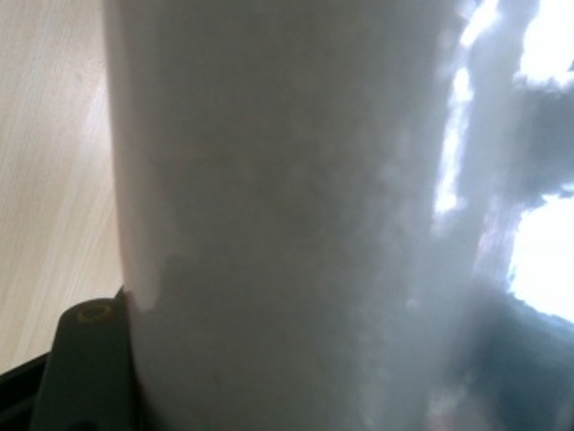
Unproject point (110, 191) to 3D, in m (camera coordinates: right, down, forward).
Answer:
(-0.127, -0.017, 0.271)

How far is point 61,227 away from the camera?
0.753 feet

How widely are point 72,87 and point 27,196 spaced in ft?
0.20

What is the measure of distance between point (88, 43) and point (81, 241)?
0.13 metres

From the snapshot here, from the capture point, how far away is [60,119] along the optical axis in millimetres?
197

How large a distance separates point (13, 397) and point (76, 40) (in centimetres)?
18.7

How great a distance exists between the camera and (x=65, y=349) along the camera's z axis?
0.203ft

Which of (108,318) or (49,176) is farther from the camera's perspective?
(49,176)

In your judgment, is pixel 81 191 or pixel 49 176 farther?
pixel 81 191

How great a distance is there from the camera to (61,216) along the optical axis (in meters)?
0.23

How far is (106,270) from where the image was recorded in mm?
306

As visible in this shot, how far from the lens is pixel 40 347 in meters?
0.25

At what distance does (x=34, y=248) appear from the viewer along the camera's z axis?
211mm

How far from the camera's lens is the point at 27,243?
0.667 feet

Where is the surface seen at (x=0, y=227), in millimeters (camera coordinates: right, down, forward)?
(-141, 6, 180)

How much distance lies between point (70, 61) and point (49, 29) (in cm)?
2.2
